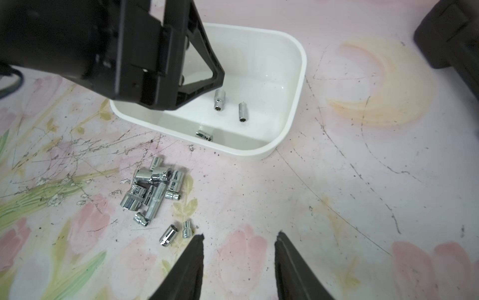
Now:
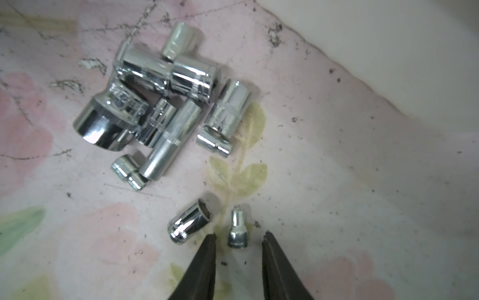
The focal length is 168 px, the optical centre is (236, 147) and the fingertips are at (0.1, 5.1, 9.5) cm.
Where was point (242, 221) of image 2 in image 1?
[188, 225]
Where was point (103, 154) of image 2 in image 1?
[130, 216]
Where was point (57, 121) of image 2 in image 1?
[111, 209]
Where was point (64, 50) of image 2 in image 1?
[114, 179]
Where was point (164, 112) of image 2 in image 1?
[152, 190]
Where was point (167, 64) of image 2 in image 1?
[151, 172]
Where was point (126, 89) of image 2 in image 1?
[137, 185]
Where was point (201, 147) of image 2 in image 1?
[169, 200]
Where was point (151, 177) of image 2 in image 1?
[149, 218]
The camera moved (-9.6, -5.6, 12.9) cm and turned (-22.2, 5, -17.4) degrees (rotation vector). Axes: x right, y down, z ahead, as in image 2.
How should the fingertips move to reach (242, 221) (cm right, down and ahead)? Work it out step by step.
In image 1: (188, 225)
Lens distortion: small
With the camera's turn undone = (188, 225) rotated by (22.2, -5, 17.4) degrees = (165, 138)
Disparity in y = 138 − 221 = -83 px
Pixels from centre = 138 − 147 = -9 px
Depth = (focal length × move down − pixels from centre × move ahead) ÷ disparity = (168 × (-5.6) − (-9) × 12.9) ÷ (-83) = (-940.8 − (-116.1)) ÷ (-83) = -824.7 ÷ (-83) = 9.9 cm
Right of the camera ≈ 0.3 cm
Down from the camera ≈ 4.0 cm
Offset = (right, down, depth) − fingertips = (0.3, 4.0, 9.9) − (0.1, 5.1, 9.5) = (0.2, -1.1, 0.4) cm
Would closing now pinch that exact spot? maybe
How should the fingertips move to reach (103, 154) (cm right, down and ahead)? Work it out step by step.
In image 1: (130, 216)
Lens distortion: small, but non-square pixels can throw off triangulation
Depth by eye ≈ 10.2 cm
Right of the camera = (x − centre x) × depth ÷ focal length = (103 − 236) × 10.2 ÷ 168 = -8.1 cm
Down from the camera = (y − centre y) × depth ÷ focal length = (154 − 147) × 10.2 ÷ 168 = 0.4 cm
Offset = (right, down, depth) − fingertips = (-8.1, 0.4, 10.2) − (0.1, 5.1, 9.5) = (-8.2, -4.7, 0.7) cm
Would closing now pinch that exact spot? no
